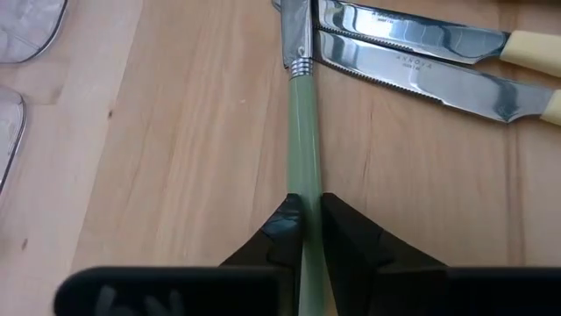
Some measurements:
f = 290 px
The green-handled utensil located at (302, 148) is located 3 cm from the end effector's fingertips.
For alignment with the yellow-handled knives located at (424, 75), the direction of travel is right.
